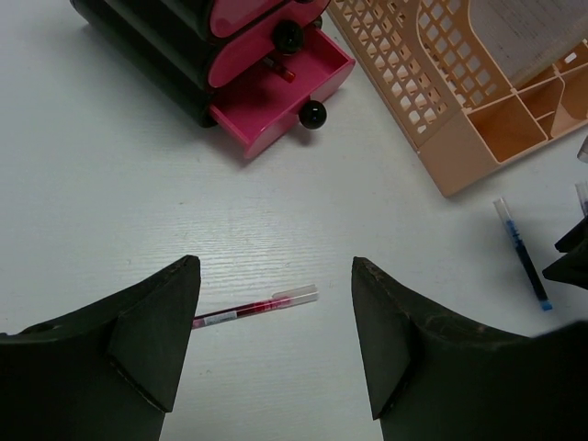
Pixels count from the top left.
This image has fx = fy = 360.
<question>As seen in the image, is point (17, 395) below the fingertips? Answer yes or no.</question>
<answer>Yes.</answer>
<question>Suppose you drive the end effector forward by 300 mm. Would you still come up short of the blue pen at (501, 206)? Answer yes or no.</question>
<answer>No</answer>
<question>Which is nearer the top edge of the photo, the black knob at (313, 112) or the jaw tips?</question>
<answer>The black knob at (313, 112) is nearer the top of the photo than the jaw tips.</answer>
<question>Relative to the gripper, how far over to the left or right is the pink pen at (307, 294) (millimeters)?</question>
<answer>25 mm to the right to line up with the pink pen at (307, 294).</answer>
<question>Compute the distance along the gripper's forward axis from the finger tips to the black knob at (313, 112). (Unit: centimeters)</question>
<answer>Something like 25.0 cm.</answer>
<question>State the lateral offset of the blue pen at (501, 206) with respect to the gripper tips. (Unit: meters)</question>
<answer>Probably 0.275 m to the right.</answer>
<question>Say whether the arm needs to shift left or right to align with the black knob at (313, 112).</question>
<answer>Right, I think.</answer>
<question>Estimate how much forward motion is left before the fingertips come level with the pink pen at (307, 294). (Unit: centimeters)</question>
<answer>Still 9.3 cm.</answer>
